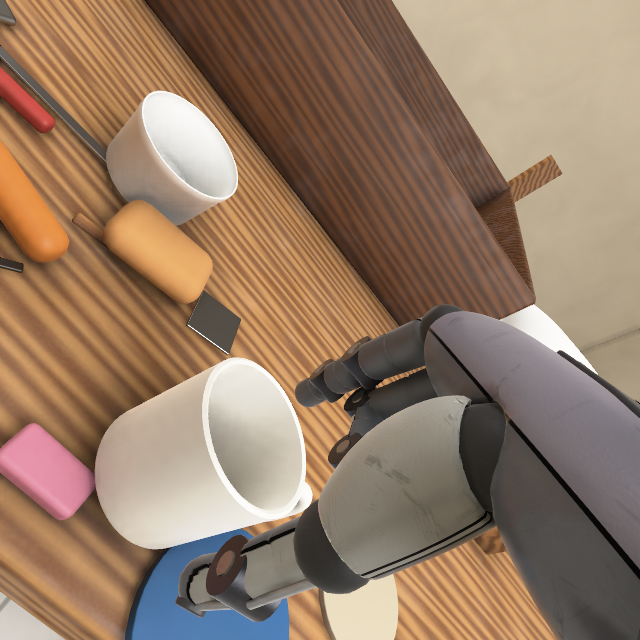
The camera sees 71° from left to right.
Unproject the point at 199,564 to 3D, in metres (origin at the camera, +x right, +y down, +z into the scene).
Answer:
(-0.031, 0.063, 0.115)

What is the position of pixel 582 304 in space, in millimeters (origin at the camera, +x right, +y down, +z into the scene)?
(1849, -109, 3162)

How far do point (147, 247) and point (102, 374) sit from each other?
0.096 m

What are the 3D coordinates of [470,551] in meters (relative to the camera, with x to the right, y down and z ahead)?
(0.181, 0.278, 0.540)

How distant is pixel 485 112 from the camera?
107.52 inches

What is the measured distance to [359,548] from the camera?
0.083m

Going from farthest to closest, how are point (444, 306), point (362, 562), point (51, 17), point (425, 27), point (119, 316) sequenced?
point (425, 27) > point (51, 17) > point (119, 316) > point (444, 306) > point (362, 562)

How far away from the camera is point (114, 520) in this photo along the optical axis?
23.8 cm

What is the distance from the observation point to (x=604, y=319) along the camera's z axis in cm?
317.2

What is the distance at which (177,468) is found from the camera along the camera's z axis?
0.712ft

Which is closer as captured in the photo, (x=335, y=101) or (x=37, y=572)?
(x=37, y=572)

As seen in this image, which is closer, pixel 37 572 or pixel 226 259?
pixel 37 572

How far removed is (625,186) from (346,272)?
9.421 ft

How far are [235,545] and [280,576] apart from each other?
1.7 cm

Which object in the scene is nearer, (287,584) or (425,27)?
(287,584)

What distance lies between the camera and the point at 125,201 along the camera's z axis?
0.375m

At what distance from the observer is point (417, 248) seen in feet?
1.967

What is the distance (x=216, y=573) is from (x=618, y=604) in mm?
85

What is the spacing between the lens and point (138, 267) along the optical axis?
332 millimetres

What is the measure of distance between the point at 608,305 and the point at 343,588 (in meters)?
3.628

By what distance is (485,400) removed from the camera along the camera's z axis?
8.5cm

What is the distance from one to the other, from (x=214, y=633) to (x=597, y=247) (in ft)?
10.952

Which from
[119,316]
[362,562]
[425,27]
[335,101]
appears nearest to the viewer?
[362,562]
